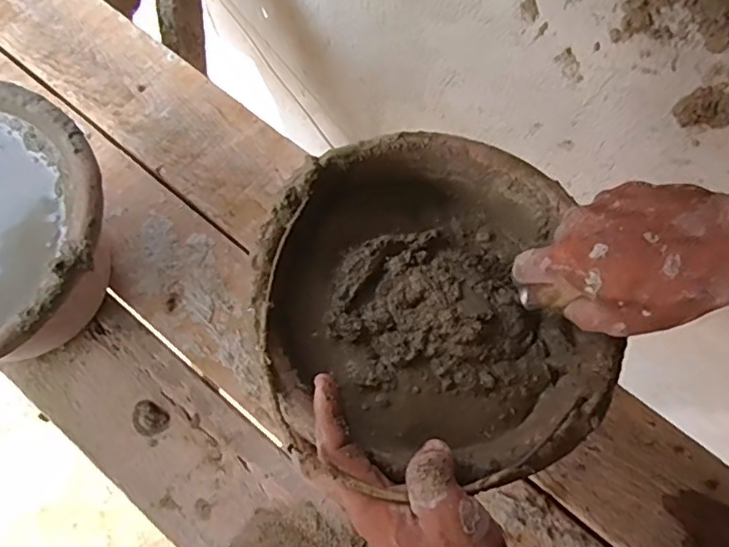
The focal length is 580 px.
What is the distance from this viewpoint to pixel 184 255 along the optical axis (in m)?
0.581

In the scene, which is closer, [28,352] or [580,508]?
[580,508]

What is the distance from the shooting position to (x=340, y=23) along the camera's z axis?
0.895 m

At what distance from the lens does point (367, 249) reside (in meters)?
0.414

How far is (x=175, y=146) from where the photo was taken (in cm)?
60.7

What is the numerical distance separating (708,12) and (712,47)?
0.035m

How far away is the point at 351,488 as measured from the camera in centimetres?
30.8

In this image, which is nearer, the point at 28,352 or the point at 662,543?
the point at 662,543

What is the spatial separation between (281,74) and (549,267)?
933mm

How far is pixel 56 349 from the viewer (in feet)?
1.798

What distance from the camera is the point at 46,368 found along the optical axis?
54.1 cm

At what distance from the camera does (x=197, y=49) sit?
860mm

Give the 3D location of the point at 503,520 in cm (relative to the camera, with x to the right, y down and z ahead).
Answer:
(12.0, 21.3, 49.8)

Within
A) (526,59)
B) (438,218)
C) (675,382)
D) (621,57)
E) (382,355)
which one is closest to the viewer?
(382,355)

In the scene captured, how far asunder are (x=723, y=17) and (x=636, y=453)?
15.68 inches

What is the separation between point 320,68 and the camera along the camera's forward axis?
3.452 ft

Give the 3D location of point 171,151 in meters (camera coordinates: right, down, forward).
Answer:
(-0.202, -0.128, 0.604)

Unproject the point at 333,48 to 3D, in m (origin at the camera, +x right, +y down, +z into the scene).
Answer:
(-0.051, -0.376, 0.964)

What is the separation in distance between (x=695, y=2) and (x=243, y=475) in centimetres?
59.3

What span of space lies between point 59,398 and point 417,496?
1.270ft

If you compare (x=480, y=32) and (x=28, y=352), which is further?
(x=480, y=32)

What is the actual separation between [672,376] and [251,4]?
1080 mm

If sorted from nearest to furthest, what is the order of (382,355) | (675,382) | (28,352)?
(382,355)
(28,352)
(675,382)
